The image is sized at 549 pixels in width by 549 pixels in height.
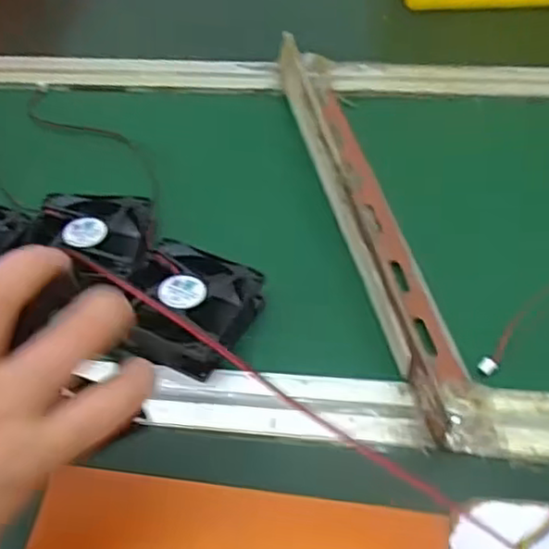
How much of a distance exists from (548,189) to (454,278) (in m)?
0.107

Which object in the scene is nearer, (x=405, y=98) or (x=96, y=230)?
(x=96, y=230)

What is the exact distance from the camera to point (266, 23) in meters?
0.724

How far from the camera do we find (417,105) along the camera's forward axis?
610 millimetres

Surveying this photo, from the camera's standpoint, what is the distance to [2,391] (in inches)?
8.95

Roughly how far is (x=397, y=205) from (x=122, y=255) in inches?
8.84

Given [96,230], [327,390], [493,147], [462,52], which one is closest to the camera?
[327,390]

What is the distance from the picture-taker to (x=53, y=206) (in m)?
0.484

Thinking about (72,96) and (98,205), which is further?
(72,96)

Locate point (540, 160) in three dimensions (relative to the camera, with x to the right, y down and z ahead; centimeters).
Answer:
(21.0, -8.8, 57.2)

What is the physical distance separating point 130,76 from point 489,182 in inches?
12.77

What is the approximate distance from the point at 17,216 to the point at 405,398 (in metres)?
0.295

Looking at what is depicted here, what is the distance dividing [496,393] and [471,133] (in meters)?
0.267

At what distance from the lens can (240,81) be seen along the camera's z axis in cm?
62.4

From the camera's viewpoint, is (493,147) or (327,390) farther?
(493,147)

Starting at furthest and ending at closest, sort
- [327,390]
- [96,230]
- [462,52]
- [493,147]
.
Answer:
1. [462,52]
2. [493,147]
3. [96,230]
4. [327,390]

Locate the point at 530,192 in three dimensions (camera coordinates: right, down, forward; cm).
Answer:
(20.0, -6.3, 56.1)

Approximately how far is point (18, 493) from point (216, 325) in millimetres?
202

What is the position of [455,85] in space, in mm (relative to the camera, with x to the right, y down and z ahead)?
(156, -162, 625)

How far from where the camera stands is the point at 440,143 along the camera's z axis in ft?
1.923

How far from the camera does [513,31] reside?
2.431ft

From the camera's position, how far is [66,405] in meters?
0.239

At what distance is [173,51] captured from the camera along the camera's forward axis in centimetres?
74.0
